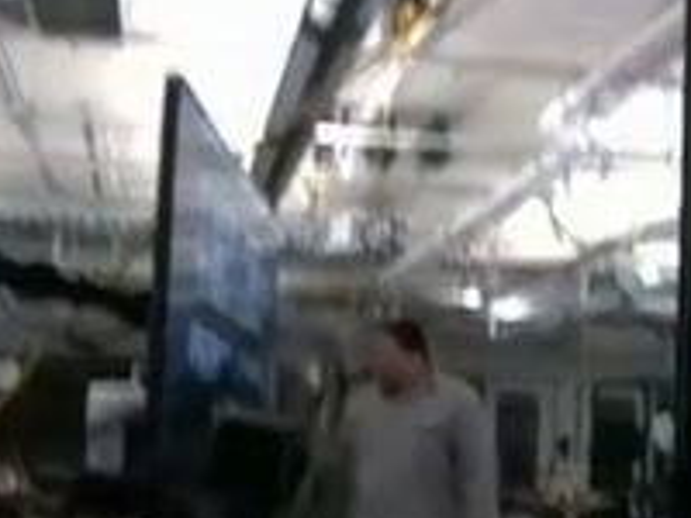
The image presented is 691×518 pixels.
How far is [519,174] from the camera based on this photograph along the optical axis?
4.87m

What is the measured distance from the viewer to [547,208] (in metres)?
4.88

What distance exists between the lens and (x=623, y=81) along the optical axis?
4.45 metres

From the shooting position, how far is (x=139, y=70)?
13.948 feet

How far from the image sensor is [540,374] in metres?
4.88

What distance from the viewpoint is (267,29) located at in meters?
4.03

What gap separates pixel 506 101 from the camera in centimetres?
483.0
